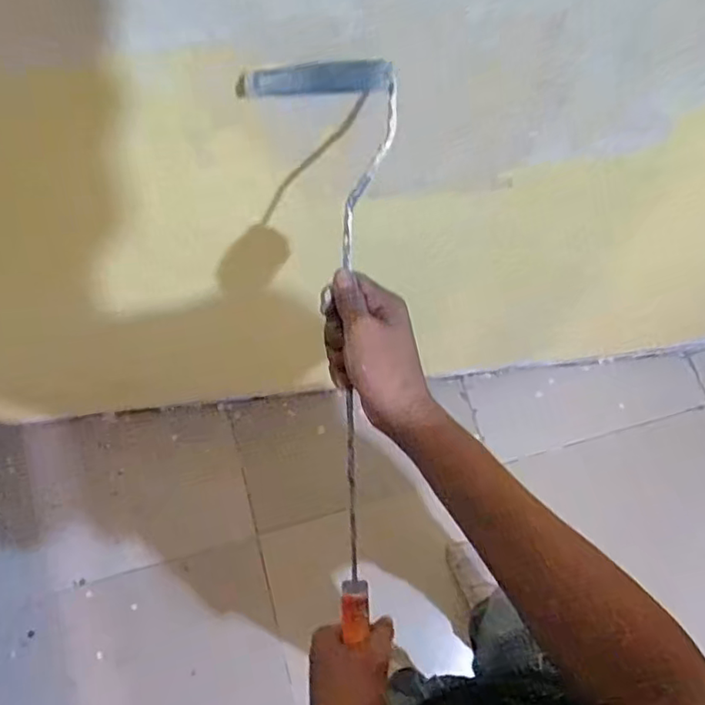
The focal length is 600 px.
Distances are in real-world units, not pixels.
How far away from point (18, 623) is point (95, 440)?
44.2 cm

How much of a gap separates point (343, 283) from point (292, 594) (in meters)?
1.151

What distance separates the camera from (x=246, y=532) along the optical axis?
1.464 metres

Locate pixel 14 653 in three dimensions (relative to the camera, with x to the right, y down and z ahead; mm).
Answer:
(-771, 685, 1356)

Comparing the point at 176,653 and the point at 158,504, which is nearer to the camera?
the point at 176,653

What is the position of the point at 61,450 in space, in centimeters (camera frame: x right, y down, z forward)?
(-73.5, 24.7, 150.1)

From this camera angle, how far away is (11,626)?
137.9cm

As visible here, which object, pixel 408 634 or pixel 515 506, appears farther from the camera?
pixel 408 634

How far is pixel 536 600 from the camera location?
0.408m

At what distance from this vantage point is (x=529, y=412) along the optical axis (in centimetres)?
153.1

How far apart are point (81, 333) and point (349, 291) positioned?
1.144 meters

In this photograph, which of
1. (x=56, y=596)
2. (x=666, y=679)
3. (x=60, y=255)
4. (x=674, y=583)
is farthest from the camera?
(x=674, y=583)

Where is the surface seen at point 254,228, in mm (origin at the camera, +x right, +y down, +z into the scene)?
(-113, -142, 684)

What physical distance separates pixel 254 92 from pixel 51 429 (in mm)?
1312

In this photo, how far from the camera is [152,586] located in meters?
1.358

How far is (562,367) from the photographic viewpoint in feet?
5.019

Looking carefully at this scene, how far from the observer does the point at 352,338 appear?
16.98 inches

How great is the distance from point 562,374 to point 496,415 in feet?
0.653

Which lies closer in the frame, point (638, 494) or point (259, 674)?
point (259, 674)

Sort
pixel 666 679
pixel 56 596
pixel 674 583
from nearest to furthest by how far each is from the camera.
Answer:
1. pixel 666 679
2. pixel 56 596
3. pixel 674 583

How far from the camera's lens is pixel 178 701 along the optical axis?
4.200 feet

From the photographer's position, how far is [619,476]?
1.595m

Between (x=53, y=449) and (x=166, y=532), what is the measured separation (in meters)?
0.358
